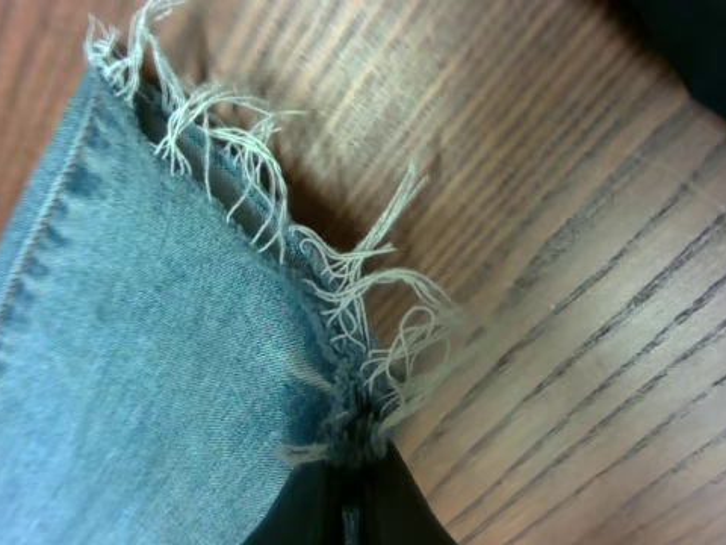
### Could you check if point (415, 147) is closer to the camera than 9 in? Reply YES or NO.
YES.

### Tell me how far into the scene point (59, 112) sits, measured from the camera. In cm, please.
Approximately 12.1 cm.

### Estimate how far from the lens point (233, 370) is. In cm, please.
Approximately 13.3 cm.

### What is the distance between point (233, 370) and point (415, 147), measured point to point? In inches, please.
Approximately 3.0 in.

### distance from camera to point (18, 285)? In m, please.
Approximately 0.138 m.

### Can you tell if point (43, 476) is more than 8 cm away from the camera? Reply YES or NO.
YES.

